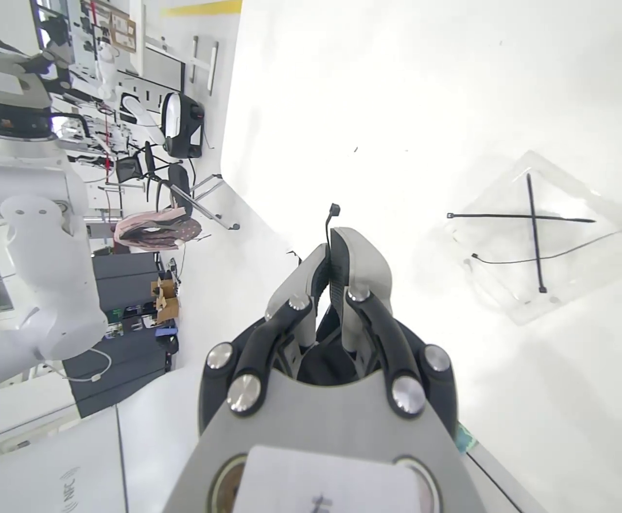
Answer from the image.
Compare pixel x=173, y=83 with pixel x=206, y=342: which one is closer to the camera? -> pixel x=173, y=83
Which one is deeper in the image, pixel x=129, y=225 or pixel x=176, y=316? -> pixel x=176, y=316
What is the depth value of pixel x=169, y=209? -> 1.7 m, roughly.
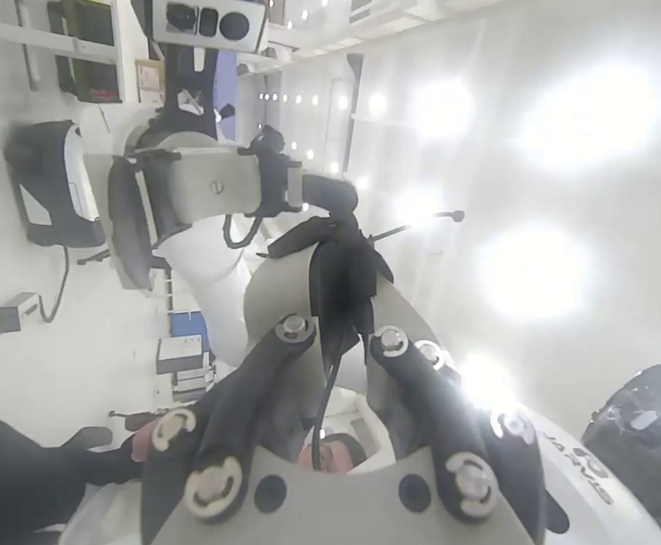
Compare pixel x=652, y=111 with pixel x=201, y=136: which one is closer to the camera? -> pixel x=201, y=136
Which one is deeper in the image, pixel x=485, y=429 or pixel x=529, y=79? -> pixel x=529, y=79
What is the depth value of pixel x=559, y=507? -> 0.3 m, roughly.
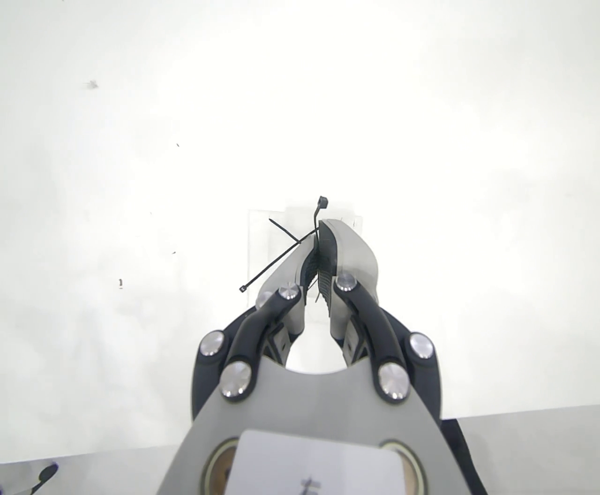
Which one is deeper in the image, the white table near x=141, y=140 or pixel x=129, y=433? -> pixel x=129, y=433
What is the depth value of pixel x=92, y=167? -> 0.2 m, roughly.
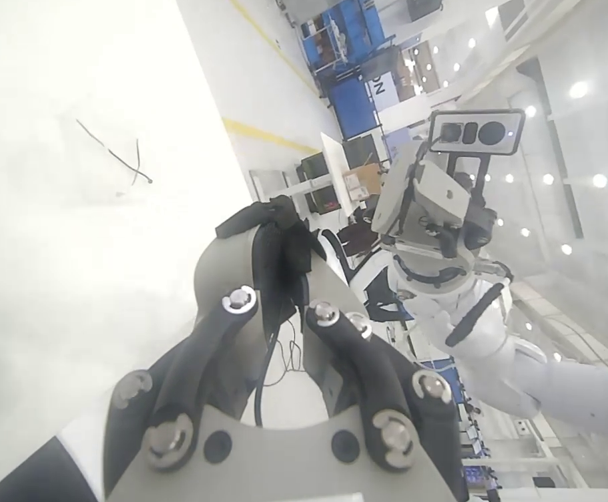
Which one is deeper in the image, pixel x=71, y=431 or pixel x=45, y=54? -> pixel x=45, y=54
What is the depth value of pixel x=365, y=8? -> 4.7 m, roughly.
